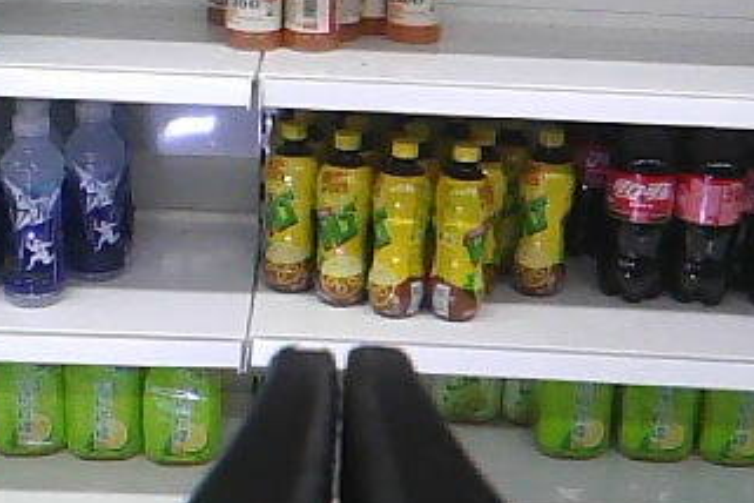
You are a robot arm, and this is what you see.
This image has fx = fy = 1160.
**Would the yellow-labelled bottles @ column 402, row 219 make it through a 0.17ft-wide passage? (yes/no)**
No.

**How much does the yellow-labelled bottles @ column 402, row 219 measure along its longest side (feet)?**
0.7

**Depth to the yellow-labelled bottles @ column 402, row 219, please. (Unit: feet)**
4.2

